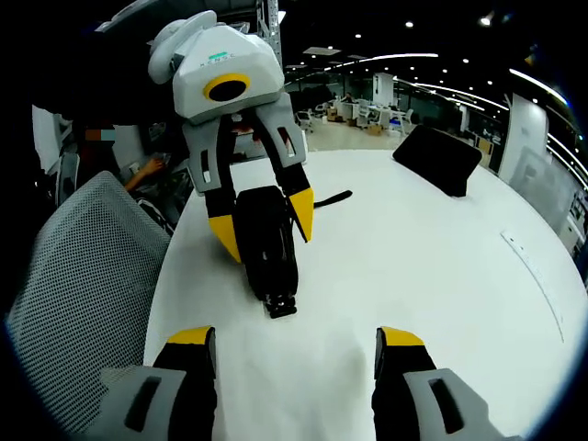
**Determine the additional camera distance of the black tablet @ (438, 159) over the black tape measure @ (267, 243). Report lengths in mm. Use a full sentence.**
In this image, the black tablet @ (438, 159) is behind the black tape measure @ (267, 243) by roughly 207 mm.

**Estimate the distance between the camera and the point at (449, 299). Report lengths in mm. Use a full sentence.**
Judging by eye, the point at (449, 299) is 152 mm from the camera.

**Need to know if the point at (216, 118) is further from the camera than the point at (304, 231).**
No.

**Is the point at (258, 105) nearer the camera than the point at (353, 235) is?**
Yes.

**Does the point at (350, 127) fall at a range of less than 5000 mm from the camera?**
Yes.

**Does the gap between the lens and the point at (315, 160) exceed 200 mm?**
Yes.

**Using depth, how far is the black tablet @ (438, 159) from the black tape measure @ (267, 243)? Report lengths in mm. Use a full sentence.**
The straight-line distance between the black tablet @ (438, 159) and the black tape measure @ (267, 243) is 464 mm.

